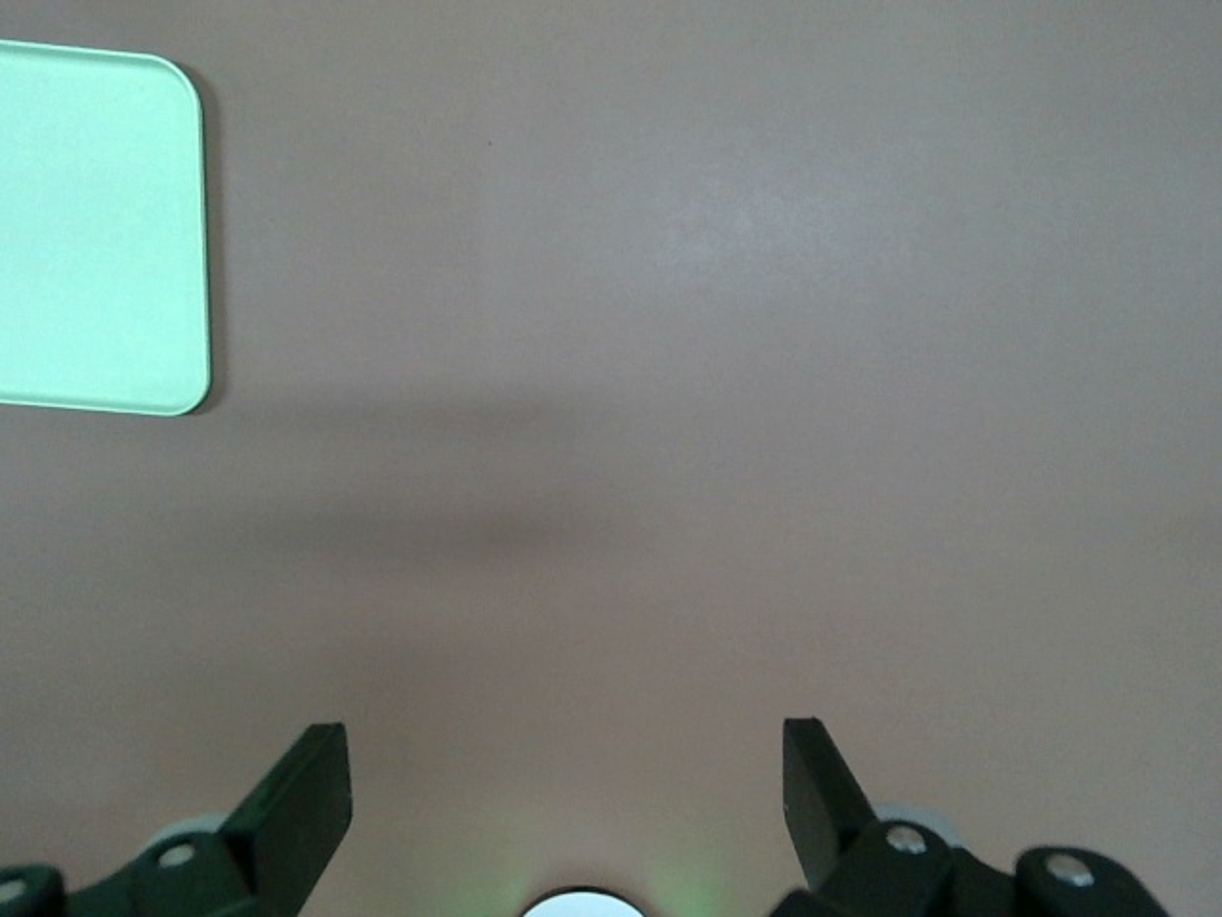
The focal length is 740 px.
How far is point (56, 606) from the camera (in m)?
0.643
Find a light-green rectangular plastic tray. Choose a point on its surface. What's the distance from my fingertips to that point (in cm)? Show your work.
Where the fingertips would meet: at (567, 730), depth: about 16.4 cm
Light-green rectangular plastic tray: at (104, 258), depth: about 57.7 cm
Forward = object depth - fingertip depth = 57.7 - 16.4 = 41.3 cm
Right of the fingertips: about -39.3 cm
Down from the fingertips: about -22.0 cm
Total distance = sqrt(forward^2 + right^2 + down^2) = sqrt(41.3^2 + (-39.3)^2 + (-22.0)^2) = 61.1 cm
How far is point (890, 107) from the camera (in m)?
0.549
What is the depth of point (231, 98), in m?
0.552
